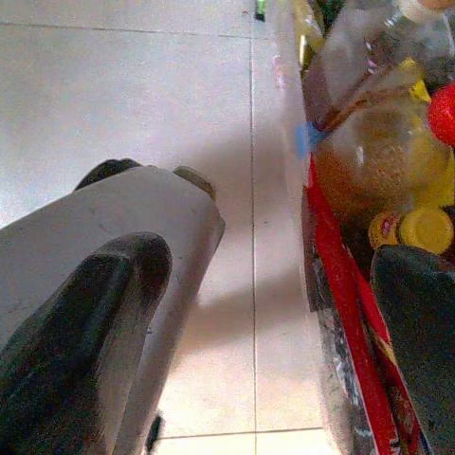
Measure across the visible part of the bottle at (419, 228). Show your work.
Physical size ≈ 5.1 cm
Endpoints: (370, 225), (452, 231)
Apparent size = √((452 - 370)² + (231 - 225)²) = 82 px
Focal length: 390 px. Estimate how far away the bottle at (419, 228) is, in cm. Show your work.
Depth = focal length × physical size / apparent size = 390 × 5.1 / 82 = 24.3 cm
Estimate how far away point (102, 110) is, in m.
0.57
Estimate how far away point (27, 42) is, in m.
0.56
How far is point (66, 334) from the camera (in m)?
0.06
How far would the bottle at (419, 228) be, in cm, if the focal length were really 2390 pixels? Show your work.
Depth = focal length × physical size / apparent size = 2390 × 5.1 / 82 = 148.6 cm
